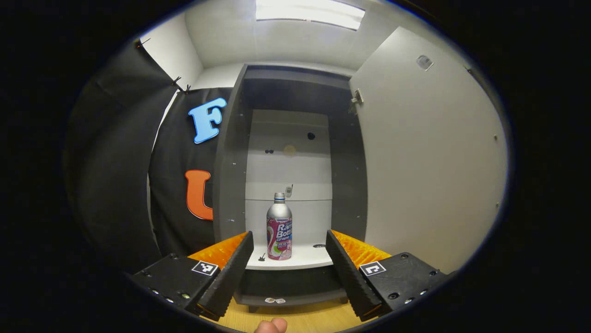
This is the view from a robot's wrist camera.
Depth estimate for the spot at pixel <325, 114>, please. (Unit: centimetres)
~65.7 cm
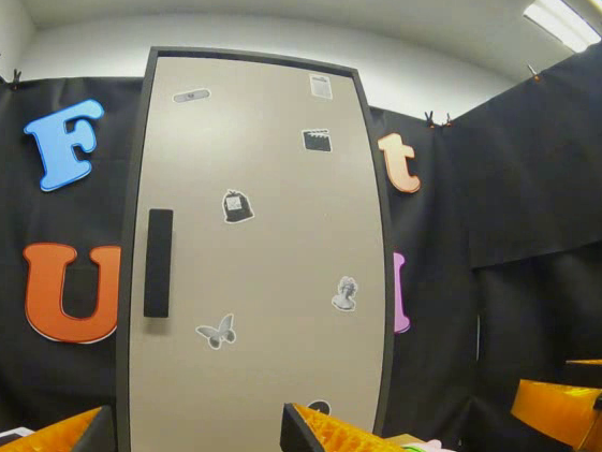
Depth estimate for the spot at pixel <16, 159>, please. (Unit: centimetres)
~76.4 cm
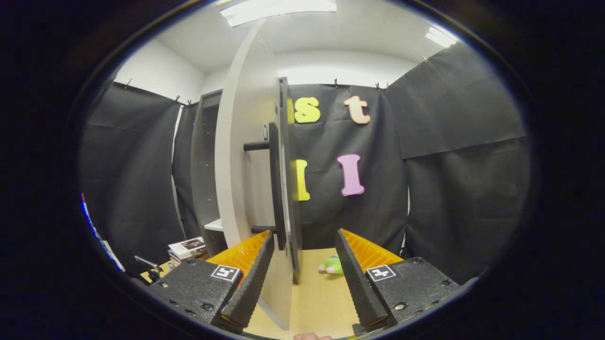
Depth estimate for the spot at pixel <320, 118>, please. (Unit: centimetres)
~97.3 cm
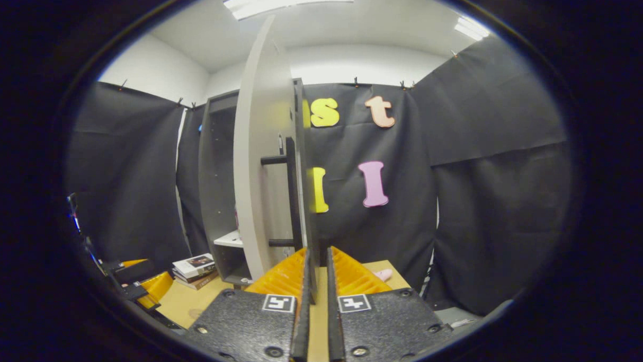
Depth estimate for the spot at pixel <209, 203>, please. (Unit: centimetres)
~51.1 cm
